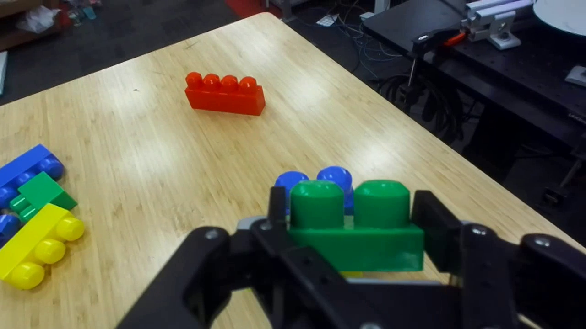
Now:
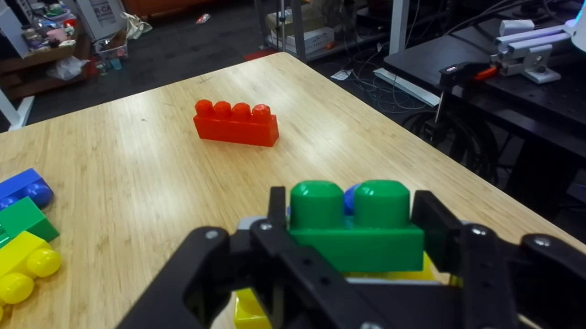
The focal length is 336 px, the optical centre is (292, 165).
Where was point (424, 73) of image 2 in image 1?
[400, 38]
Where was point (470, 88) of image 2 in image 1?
[440, 54]
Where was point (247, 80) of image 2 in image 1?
[232, 44]
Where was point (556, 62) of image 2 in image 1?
[519, 27]
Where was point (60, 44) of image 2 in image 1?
out of view
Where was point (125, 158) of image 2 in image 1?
[124, 130]
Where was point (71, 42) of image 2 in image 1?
out of view
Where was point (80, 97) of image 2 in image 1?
[56, 51]
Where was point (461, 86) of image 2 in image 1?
[432, 52]
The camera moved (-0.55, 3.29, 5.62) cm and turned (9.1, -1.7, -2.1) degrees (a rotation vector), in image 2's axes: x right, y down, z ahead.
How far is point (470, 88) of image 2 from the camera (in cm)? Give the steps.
In image 1: (440, 54)
Lens distortion: small
Without the rotation = (440, 54) rotated by (-9.1, 1.7, 2.1) degrees = (449, 115)
Parallax in y = 115 - 88 = 27 px
Pixels from centre = 115 - 165 = -50 px
Depth = (focal length * move down - pixels from centre * move ahead) / parallax = (336 * 3.29 - (-50) * 5.62) / 27 = (1105.44 - (-281)) / 27 = 1386.44 / 27 = 51.3 cm
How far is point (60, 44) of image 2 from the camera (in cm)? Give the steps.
In image 1: out of view, so can't triangulate
Estimated depth ~ 282.4 cm
